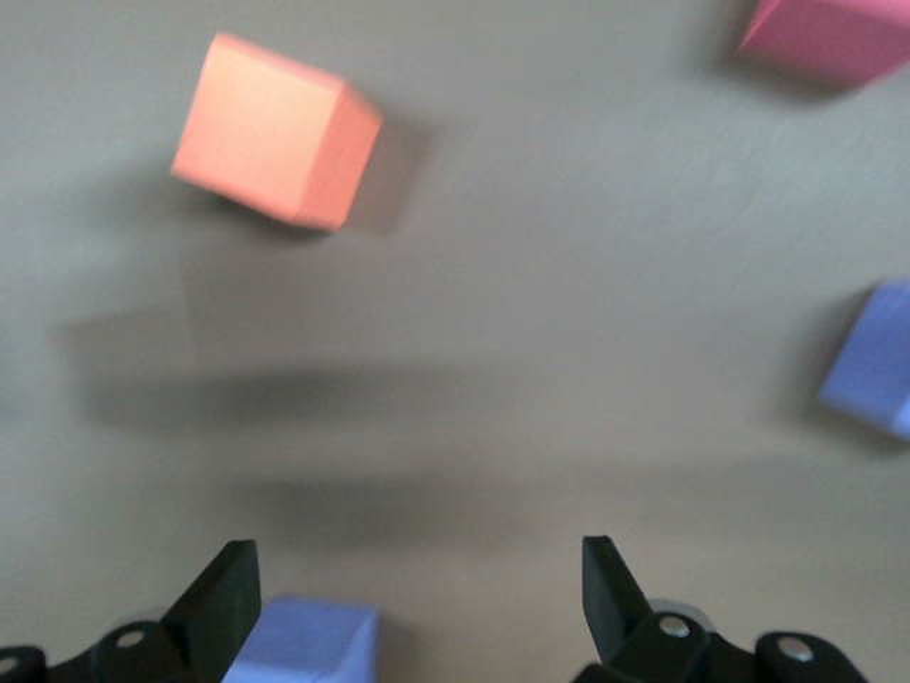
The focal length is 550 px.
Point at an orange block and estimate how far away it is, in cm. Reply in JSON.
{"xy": [279, 134], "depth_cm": 23.3}
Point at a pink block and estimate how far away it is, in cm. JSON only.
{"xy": [842, 41], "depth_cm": 22.1}
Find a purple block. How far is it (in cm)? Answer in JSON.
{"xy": [868, 384], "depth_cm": 23.5}
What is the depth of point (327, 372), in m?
0.305
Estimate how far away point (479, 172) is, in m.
0.280
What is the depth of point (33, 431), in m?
0.341
